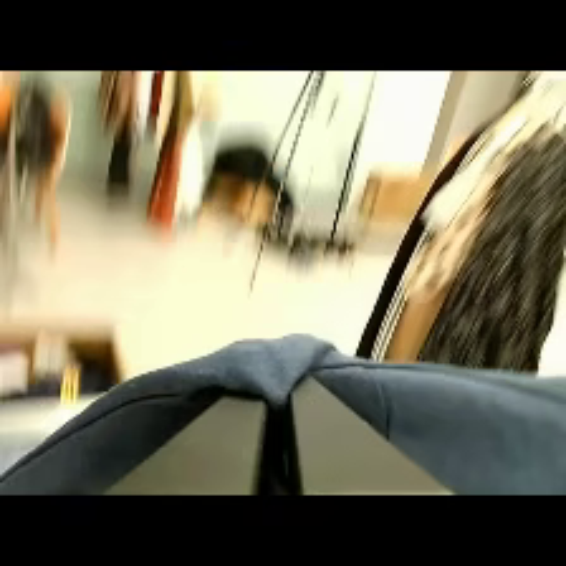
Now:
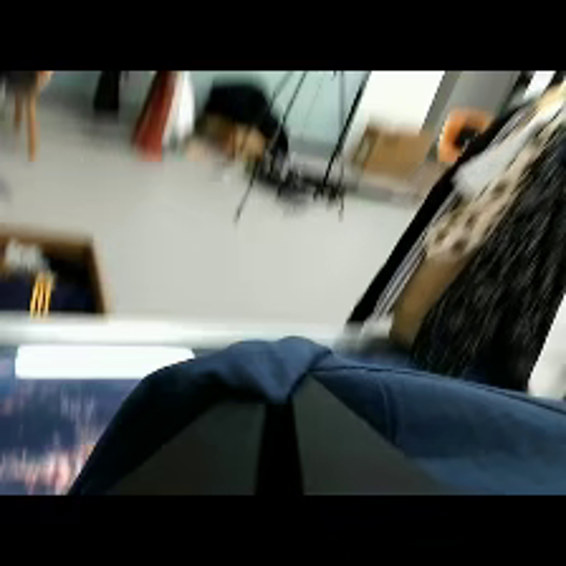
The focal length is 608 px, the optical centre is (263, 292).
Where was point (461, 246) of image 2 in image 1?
[434, 281]
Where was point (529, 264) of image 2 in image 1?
[501, 290]
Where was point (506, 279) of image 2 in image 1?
[482, 309]
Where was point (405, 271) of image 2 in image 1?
[390, 315]
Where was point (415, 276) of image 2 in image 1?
[399, 318]
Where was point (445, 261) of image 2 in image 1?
[423, 299]
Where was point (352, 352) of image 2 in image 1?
hidden
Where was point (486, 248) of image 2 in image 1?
[457, 283]
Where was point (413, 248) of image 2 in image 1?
[393, 293]
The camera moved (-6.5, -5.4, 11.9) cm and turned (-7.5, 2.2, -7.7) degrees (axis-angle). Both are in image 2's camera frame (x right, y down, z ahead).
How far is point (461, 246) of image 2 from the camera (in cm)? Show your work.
Same point in image 1: (434, 281)
Lens distortion: small
With the camera's turn undone = (434, 281) rotated by (7.5, -2.2, 7.7) degrees = (416, 223)
Disparity in x = 416 − 461 = -45 px
Pixels from centre = 416 − 263 = 153 px
Depth = (focal length × move right − pixels from centre × move ahead) ÷ disparity = (608 × (-6.5) − 153 × 11.9) ÷ (-45) = (-3952 − 1820.7) ÷ (-45) = -5772.7 ÷ (-45) = 128.3 cm
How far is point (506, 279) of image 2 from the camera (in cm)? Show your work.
Same point in image 1: (482, 309)
Lens distortion: small
With the camera's turn undone = (482, 309) rotated by (7.5, -2.2, 7.7) degrees = (458, 257)
Disparity in x = 458 − 506 = -48 px
Pixels from centre = 458 − 263 = 195 px
Depth = (focal length × move right − pixels from centre × move ahead) ÷ disparity = (608 × (-6.5) − 195 × 11.9) ÷ (-48) = (-3952 − 2320.5) ÷ (-48) = -6272.5 ÷ (-48) = 130.7 cm
